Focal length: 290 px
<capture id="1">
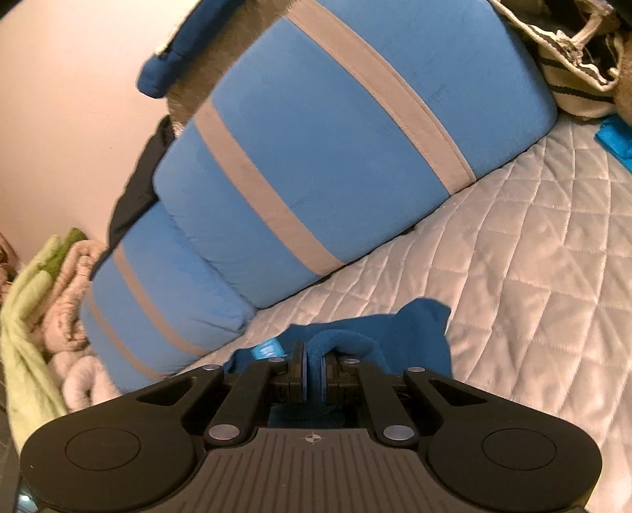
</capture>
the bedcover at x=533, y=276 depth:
20.0 centimeters.
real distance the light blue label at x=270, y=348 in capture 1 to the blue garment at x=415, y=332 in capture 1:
23.9 centimeters.
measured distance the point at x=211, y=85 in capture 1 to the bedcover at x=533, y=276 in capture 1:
53.5 centimeters.
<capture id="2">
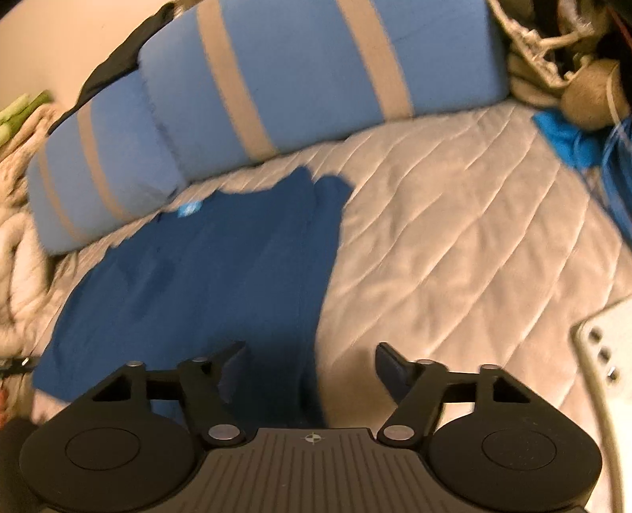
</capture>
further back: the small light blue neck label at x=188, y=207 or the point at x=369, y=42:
The small light blue neck label at x=188, y=207.
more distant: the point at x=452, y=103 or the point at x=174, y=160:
The point at x=174, y=160.
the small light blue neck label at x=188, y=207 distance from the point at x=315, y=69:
27.9 centimeters.
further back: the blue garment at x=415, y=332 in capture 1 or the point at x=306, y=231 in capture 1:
The point at x=306, y=231 in capture 1.
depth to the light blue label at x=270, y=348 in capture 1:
40.1 centimeters.
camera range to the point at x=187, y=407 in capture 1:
6.0 centimeters.
